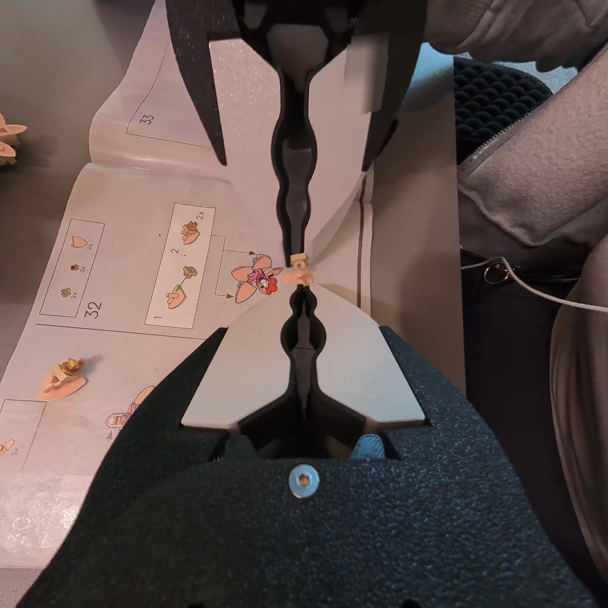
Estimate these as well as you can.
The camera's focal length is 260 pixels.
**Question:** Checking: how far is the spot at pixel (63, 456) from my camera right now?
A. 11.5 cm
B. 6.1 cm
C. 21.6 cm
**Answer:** A.

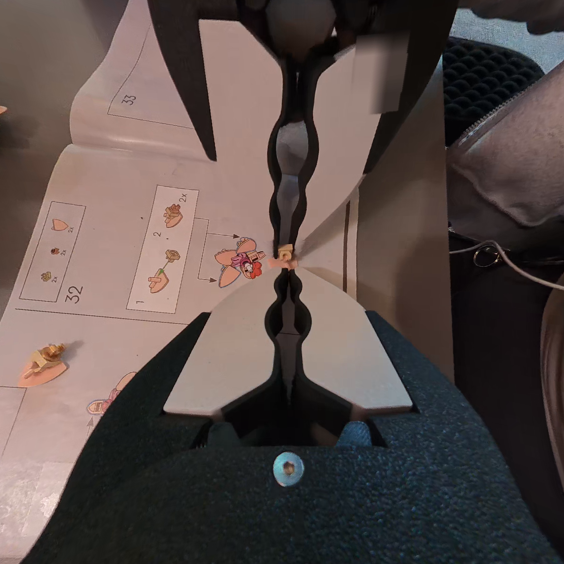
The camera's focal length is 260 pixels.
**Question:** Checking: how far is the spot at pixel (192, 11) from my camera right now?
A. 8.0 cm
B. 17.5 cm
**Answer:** A.

